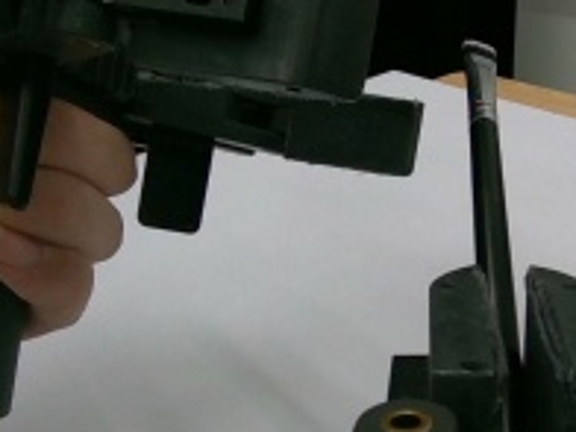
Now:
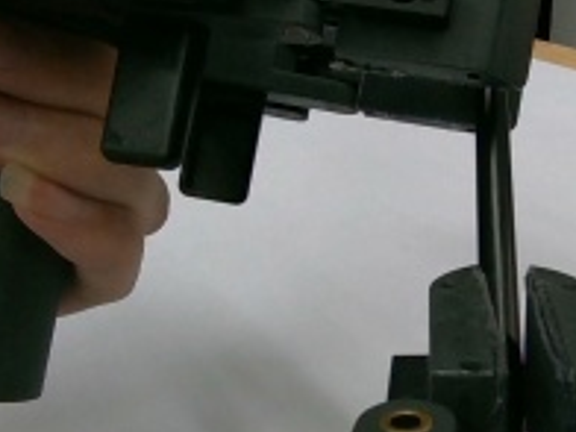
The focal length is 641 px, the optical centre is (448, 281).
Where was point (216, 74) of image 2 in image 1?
[171, 134]
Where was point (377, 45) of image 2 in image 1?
moved
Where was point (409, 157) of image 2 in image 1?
[373, 194]
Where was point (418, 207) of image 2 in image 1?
[380, 243]
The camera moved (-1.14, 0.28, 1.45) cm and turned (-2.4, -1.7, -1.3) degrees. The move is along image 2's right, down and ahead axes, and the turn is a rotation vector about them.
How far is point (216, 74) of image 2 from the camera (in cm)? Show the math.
Match in image 1: (171, 134)
Lens distortion: small
Without the rotation = (171, 134) rotated by (2.4, 1.7, 1.3) degrees = (194, 101)
Disparity in y = 101 − 74 = 27 px
Pixels from centre = 101 − 281 = -180 px
Depth = (focal length × move down − pixels from centre × move ahead) / disparity = (641 × 0.28 − (-180) × 1.45) / 27 = (179.48 − (-261)) / 27 = 440.48 / 27 = 16.3 cm
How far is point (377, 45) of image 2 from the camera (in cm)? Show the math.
Match in image 1: it moved, so can't triangulate
Estimated depth ≈ 12.0 cm
